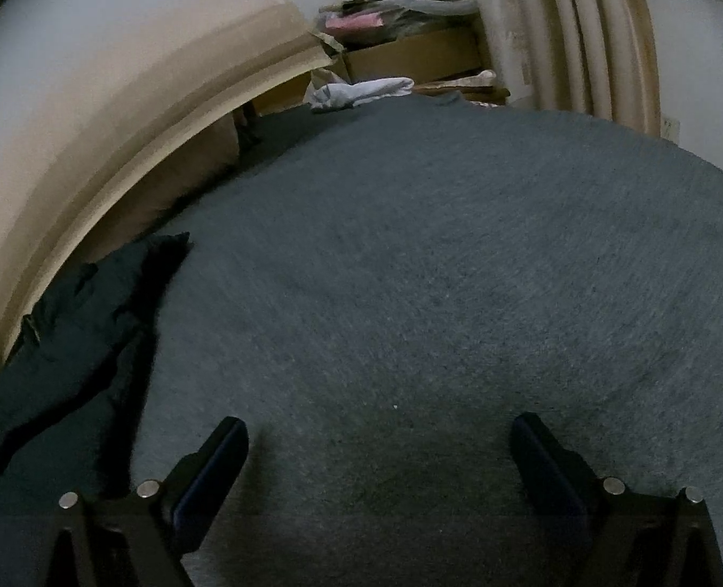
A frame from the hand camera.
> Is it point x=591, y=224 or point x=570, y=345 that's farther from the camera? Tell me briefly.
It's point x=591, y=224.
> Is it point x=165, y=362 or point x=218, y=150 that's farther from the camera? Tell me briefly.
It's point x=218, y=150.
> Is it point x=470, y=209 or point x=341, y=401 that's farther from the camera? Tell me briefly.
It's point x=470, y=209.
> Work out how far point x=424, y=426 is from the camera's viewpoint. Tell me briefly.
The depth is 12.5 cm.
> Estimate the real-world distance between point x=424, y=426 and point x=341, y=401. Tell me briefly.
I get 4.1 cm.
